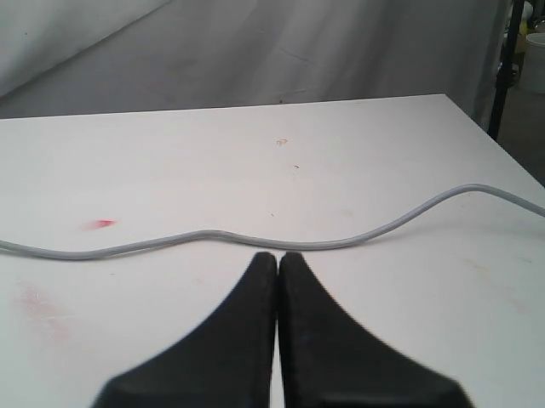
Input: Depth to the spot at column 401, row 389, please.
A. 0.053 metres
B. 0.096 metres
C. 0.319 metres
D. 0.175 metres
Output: A. 0.053 metres
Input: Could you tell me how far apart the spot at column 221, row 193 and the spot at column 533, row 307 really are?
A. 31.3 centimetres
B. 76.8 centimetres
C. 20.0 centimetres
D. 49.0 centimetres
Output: A. 31.3 centimetres
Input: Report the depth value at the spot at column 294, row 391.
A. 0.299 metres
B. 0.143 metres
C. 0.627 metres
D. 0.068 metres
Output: D. 0.068 metres
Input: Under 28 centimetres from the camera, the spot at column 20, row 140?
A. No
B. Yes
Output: A. No
